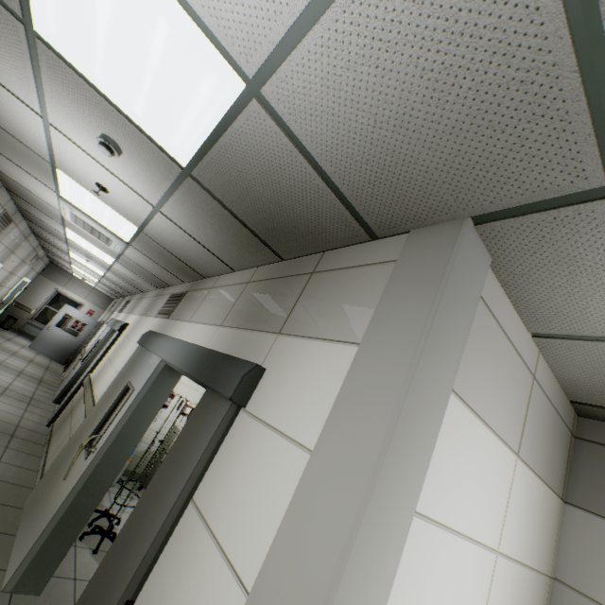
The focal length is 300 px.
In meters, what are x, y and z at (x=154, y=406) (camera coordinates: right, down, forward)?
(-1.53, 1.08, 3.12)

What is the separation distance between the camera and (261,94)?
52.5 inches

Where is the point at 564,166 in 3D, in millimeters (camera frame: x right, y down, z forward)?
(880, -455, 1015)

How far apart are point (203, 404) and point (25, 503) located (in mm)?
3450

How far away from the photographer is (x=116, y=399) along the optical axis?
3.42 meters

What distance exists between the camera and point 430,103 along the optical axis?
104 centimetres

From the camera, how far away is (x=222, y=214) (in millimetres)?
2400

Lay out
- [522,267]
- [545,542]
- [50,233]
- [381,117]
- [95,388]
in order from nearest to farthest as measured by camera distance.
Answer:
[381,117] → [522,267] → [545,542] → [95,388] → [50,233]

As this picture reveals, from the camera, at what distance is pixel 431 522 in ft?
3.97

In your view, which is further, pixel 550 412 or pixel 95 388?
pixel 95 388

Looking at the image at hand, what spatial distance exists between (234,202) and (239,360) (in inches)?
44.0

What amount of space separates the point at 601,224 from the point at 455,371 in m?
0.76

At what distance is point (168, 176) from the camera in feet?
7.52

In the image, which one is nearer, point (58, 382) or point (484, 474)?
point (484, 474)

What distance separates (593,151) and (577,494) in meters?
2.58

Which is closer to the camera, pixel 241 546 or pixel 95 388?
pixel 241 546

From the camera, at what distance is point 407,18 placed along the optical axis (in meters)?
0.88

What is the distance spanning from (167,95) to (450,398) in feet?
6.68

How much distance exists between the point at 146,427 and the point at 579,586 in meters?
3.64

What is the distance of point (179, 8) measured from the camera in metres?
1.17

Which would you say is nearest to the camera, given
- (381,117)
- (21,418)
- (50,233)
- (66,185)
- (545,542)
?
(381,117)

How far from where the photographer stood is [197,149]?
186cm

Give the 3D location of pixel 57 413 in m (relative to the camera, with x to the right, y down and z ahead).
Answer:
(-4.81, 2.18, 5.93)
